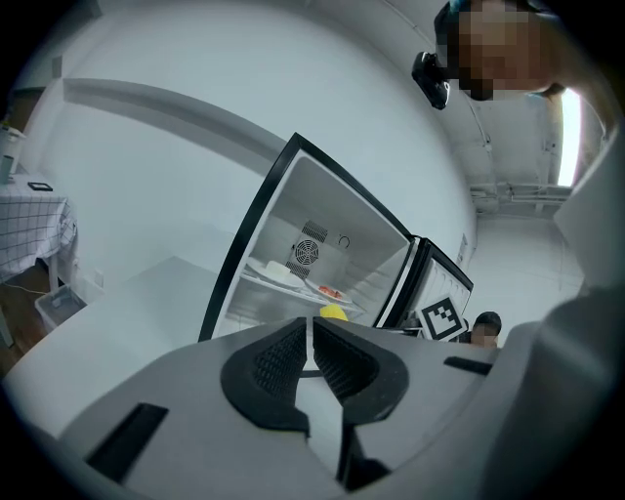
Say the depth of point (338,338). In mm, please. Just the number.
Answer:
79
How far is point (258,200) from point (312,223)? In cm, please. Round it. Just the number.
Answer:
28
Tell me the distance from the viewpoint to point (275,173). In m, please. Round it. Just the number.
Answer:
0.21
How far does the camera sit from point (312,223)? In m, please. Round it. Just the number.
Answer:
0.47
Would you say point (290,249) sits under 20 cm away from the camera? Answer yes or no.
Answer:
No
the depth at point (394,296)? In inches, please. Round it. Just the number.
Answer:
15
